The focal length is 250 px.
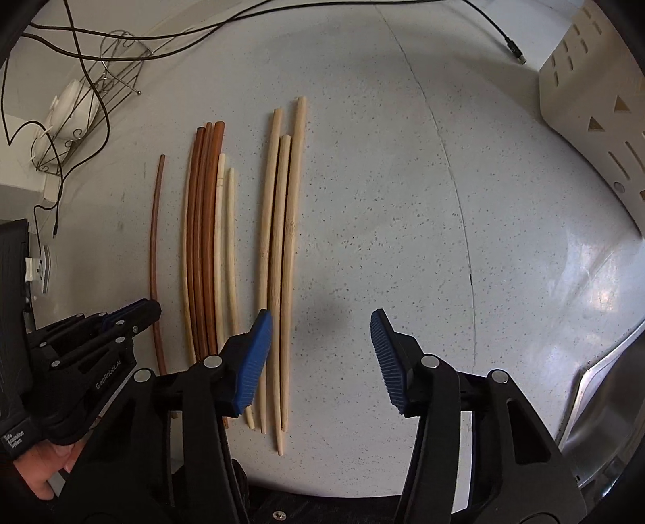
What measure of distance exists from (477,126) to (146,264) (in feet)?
0.910

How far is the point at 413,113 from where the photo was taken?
133 millimetres

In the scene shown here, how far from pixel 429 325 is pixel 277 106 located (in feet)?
0.578

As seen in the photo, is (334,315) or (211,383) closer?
(211,383)

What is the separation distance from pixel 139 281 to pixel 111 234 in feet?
0.251

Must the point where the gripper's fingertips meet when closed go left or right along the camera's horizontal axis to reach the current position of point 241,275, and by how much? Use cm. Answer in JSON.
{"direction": "left", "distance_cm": 5.2}

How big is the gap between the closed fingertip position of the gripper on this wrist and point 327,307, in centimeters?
1.5

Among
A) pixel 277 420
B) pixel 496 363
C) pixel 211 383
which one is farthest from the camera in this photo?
pixel 277 420

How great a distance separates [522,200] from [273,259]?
16.4 cm

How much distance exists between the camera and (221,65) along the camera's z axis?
0.170m

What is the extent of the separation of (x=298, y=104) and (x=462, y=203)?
125mm

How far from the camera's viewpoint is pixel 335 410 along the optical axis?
0.457 feet

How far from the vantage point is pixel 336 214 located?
0.143m

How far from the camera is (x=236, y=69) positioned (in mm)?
166

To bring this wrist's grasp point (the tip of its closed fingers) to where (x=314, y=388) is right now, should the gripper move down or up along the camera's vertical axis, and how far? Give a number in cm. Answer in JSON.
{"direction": "down", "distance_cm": 4.9}

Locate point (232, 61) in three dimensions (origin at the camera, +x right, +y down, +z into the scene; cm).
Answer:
(-8.1, -18.1, 16.8)

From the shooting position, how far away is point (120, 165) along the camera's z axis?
0.651 ft

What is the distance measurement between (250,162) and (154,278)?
125 mm

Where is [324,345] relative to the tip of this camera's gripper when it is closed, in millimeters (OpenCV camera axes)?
(2, 18, 13)

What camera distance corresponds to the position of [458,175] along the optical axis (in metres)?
0.127

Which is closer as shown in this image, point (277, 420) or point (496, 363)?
point (496, 363)

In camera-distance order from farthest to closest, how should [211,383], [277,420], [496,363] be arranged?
[277,420]
[496,363]
[211,383]

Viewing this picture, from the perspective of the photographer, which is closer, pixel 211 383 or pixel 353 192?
pixel 211 383

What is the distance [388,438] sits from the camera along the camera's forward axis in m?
0.130

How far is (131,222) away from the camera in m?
0.187

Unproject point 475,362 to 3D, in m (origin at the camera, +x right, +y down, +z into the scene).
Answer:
(0.096, 0.067, 0.120)

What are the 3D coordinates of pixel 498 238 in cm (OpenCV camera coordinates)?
(10.7, -1.0, 12.0)
